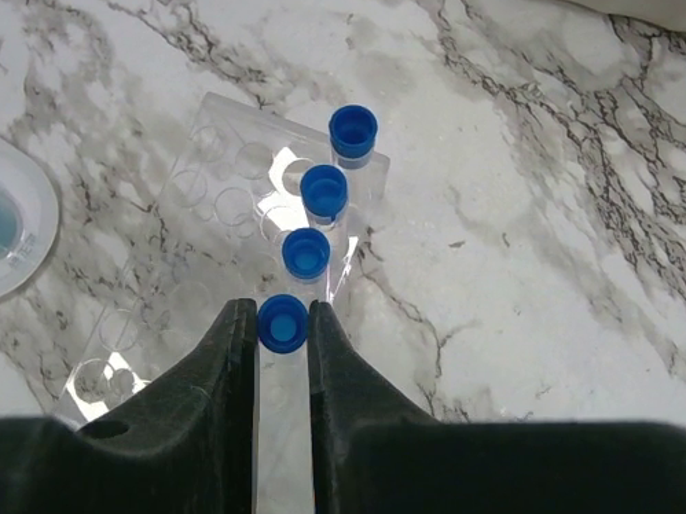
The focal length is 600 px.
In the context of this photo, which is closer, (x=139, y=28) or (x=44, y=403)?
(x=44, y=403)

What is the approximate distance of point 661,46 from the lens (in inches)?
10.42

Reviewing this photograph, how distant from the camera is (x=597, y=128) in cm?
25.7

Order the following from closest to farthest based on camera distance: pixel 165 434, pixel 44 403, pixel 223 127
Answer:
pixel 165 434 < pixel 44 403 < pixel 223 127

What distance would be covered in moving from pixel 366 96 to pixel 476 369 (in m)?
0.123

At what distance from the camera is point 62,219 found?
0.815ft

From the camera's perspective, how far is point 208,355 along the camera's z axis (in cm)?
10.5

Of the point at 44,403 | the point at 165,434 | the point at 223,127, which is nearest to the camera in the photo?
the point at 165,434

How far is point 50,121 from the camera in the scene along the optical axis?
258mm

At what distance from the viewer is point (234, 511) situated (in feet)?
0.299

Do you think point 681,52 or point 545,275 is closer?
point 545,275

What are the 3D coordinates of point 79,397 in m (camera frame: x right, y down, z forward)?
(-0.106, 0.056, 0.233)

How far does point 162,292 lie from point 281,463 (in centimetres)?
8.3

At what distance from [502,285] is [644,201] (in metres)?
0.069

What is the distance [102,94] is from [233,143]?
66 mm

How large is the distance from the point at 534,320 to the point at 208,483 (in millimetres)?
194

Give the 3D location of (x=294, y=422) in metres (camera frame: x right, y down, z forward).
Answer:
(-0.019, 0.064, 0.231)

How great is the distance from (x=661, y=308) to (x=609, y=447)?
0.234 metres

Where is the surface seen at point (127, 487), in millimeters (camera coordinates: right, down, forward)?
(-17, 18, 46)

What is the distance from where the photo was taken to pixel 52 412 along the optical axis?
9.14 inches

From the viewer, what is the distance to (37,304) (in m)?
0.241

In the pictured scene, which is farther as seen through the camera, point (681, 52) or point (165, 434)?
point (681, 52)

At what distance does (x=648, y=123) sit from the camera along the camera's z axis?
0.257 meters
